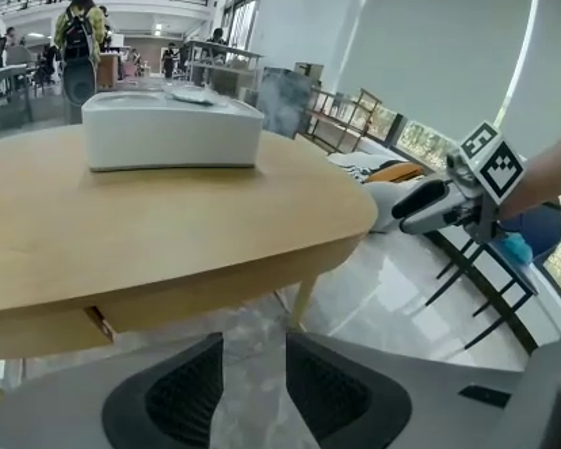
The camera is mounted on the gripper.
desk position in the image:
(91, 233)
